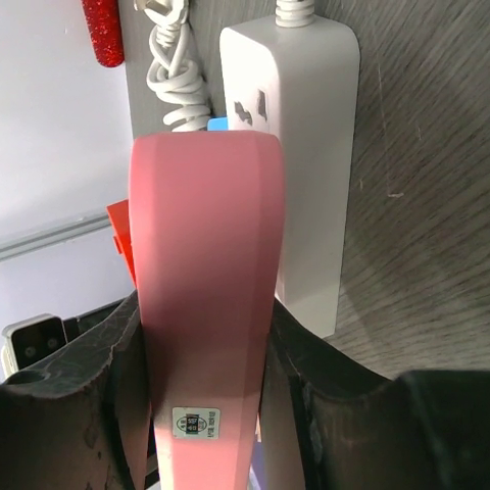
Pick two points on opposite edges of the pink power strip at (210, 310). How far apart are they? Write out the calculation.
Actual size ≈ 3.1 cm
Edge pixels: (140, 310), (272, 310)
Apparent size = 272 - 140 = 132 px
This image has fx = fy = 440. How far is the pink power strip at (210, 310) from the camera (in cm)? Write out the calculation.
Depth = focal length × actual size / apparent size = 440 × 3.1 / 132 = 10.3 cm
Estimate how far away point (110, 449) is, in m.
0.08
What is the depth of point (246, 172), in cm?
9.4
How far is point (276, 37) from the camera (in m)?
0.15
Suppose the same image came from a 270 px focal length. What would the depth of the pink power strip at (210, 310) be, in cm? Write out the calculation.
Depth = focal length × actual size / apparent size = 270 × 3.1 / 132 = 6.3 cm
